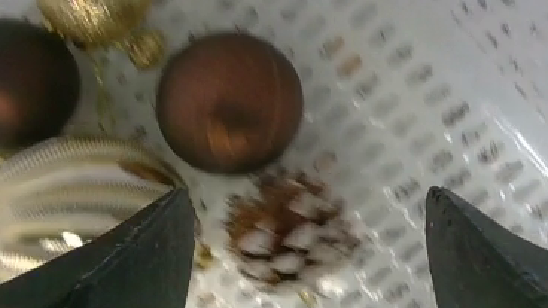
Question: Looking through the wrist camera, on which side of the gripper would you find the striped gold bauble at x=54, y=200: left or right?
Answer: Left

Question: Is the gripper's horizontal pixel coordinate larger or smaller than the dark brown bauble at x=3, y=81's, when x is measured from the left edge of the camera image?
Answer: Larger

